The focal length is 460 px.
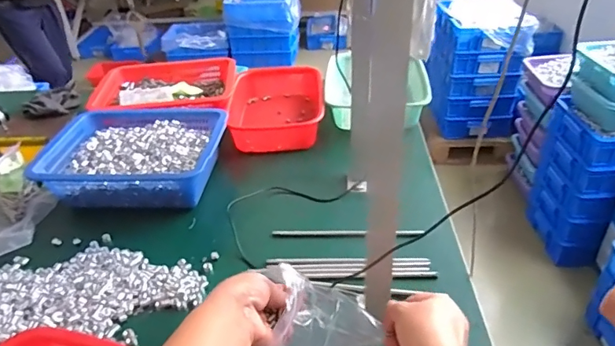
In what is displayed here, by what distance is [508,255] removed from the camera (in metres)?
2.268

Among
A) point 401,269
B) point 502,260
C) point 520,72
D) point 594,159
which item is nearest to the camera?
point 401,269

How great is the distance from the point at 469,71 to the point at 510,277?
3.186ft

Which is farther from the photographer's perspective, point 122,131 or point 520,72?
point 520,72

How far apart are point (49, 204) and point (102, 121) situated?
7.88 inches

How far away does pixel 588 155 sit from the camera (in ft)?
4.874

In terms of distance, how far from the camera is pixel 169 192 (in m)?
0.788

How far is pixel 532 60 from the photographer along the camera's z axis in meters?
1.910

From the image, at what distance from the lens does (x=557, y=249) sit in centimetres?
167.5

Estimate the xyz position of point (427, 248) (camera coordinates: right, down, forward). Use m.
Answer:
(0.180, 0.114, 0.692)

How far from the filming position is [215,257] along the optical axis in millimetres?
716

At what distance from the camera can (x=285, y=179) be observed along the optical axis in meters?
0.923

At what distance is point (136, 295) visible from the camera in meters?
0.657

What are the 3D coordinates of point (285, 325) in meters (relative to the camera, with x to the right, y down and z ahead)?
(-0.022, 0.152, 0.461)

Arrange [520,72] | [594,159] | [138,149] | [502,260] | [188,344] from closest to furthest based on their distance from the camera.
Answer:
1. [188,344]
2. [138,149]
3. [594,159]
4. [520,72]
5. [502,260]

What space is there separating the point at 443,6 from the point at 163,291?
1937 mm

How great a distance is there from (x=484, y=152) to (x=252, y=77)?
149.2 centimetres

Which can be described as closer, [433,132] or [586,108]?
[586,108]

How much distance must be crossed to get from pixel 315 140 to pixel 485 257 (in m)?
1.674

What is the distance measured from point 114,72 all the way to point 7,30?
137.0 cm

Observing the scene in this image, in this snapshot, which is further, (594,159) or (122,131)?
(594,159)

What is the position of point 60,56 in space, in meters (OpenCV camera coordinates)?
(-1.266, -0.600, 2.365)

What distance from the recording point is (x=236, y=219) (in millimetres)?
773
